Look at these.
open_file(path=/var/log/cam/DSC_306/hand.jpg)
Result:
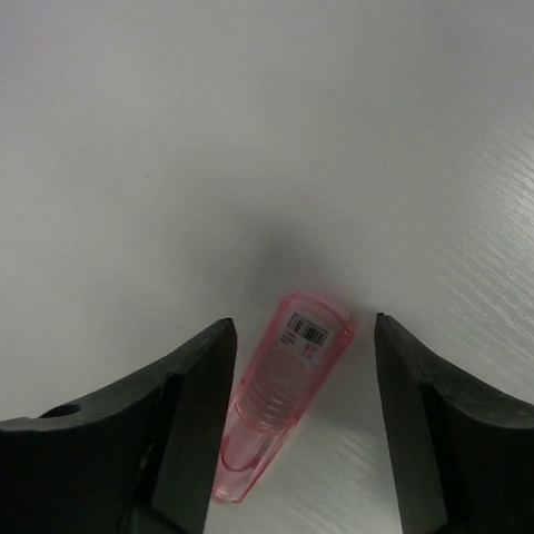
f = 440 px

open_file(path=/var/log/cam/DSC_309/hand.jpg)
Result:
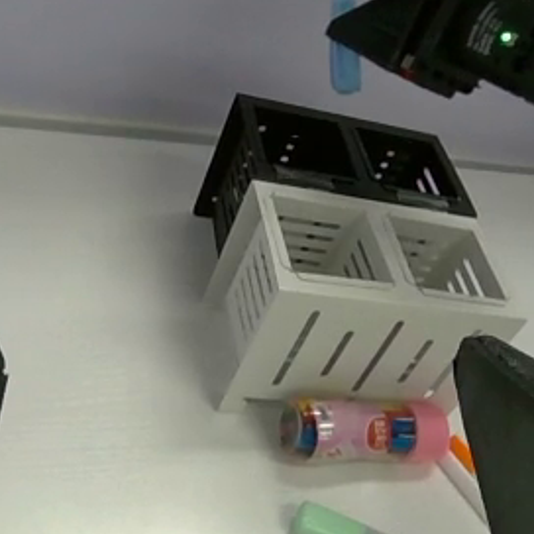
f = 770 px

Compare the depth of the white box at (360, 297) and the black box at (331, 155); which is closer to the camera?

The white box

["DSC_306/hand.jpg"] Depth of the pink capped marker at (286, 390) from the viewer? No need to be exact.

14 cm

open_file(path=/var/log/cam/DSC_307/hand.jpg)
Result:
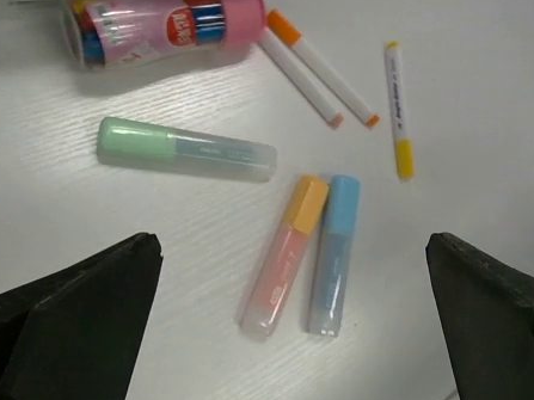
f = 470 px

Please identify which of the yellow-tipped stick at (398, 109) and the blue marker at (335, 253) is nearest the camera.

The blue marker

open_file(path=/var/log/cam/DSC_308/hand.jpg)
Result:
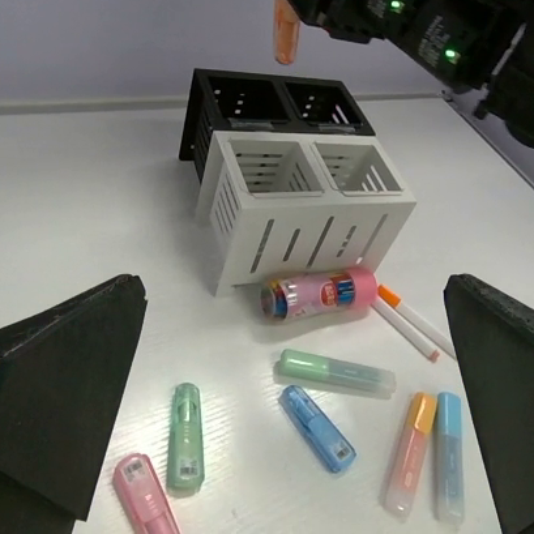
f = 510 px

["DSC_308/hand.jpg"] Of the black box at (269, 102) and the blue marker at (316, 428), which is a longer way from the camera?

The black box

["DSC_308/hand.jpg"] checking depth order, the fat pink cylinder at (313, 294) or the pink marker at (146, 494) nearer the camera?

The pink marker

